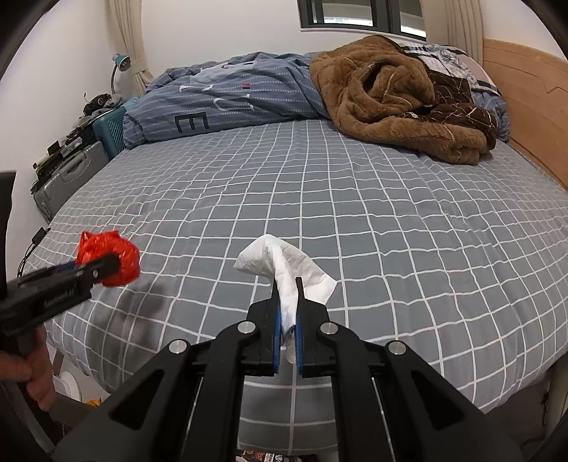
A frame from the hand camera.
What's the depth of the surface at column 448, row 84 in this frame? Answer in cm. It's about 56.4 centimeters away.
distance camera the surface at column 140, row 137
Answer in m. Close to 0.809 meters.
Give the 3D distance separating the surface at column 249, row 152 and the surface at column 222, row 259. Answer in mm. My estimate is 381 millimeters.
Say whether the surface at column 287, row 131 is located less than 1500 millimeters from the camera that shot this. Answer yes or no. yes
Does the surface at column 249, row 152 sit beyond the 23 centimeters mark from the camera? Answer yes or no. yes
